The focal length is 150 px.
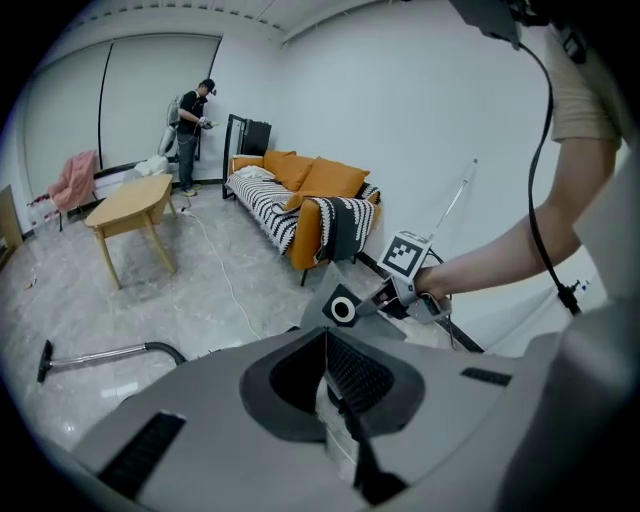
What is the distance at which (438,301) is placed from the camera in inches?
8.84

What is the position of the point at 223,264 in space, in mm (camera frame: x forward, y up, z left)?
(937, -69, 685)

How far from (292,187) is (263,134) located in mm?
1347

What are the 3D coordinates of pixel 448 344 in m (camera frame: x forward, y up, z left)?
(0.831, -0.669, -0.931)

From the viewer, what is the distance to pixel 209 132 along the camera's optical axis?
165.2 cm

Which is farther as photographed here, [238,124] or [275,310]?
[238,124]

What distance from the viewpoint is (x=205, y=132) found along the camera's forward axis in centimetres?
162.3

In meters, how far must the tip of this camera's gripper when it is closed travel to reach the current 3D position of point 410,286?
0.175

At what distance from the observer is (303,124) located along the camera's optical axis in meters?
1.469

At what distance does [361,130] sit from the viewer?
1.042 metres

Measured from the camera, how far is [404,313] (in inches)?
11.20

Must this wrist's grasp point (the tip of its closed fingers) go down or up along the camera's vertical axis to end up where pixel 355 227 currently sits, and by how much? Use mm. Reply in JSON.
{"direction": "up", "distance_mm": 213}

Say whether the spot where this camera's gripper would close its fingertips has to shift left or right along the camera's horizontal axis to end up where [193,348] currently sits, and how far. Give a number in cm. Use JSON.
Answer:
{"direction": "left", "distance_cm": 59.0}

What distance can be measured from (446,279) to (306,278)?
913mm

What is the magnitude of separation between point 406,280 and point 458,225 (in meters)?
0.943

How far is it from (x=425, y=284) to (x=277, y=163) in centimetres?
182.8

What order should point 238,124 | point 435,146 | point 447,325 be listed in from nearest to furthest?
point 435,146 → point 447,325 → point 238,124

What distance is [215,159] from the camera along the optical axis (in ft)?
6.483

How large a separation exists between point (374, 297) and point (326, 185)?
3.349 ft

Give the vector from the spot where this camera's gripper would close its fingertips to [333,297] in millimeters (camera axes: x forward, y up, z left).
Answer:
(232, -46, -17)

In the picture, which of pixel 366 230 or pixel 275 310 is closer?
pixel 275 310

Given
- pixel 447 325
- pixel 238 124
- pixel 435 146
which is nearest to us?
pixel 435 146

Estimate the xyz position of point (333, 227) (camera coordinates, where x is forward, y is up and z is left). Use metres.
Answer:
(0.761, 0.138, -0.055)

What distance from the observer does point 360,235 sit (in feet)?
3.190

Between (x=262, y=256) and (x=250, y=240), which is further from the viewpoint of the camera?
(x=250, y=240)

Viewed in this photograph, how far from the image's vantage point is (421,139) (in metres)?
0.770

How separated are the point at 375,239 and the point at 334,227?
0.622 metres
